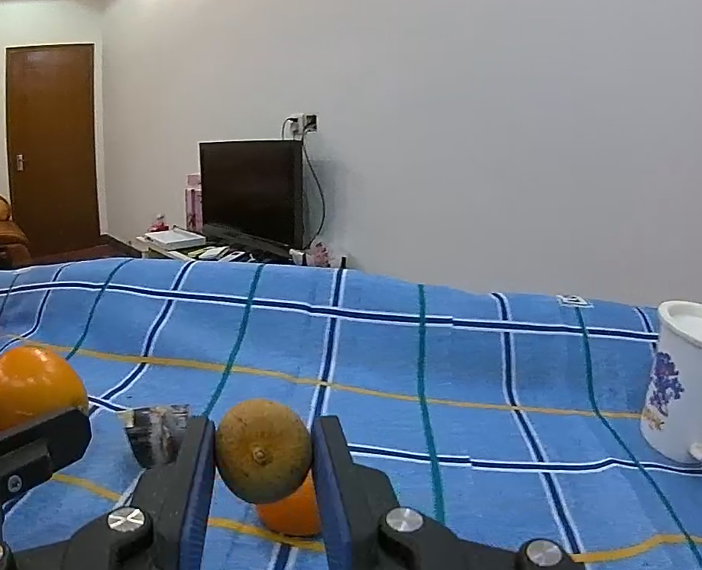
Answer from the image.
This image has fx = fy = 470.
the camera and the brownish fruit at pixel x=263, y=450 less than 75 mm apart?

No.

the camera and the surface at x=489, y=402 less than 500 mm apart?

Yes.

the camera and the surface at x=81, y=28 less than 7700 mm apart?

Yes.

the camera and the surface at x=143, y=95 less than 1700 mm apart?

No.

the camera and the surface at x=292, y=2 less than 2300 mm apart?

Yes.

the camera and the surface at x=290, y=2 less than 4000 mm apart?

Yes.

